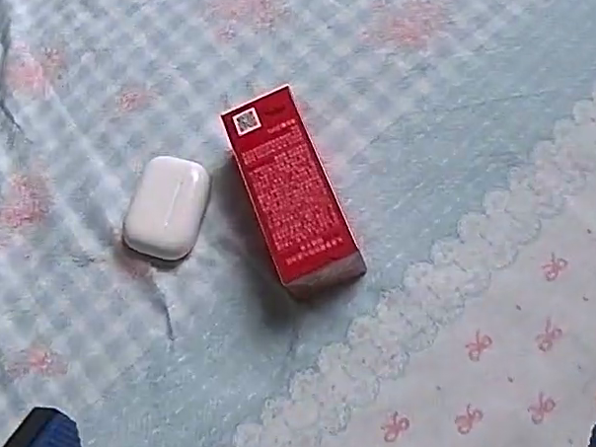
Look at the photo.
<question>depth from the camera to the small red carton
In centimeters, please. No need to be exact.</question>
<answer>30 centimetres</answer>
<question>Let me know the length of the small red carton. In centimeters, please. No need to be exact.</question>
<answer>11 centimetres</answer>
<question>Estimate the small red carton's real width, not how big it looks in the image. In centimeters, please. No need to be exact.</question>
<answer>4 centimetres</answer>
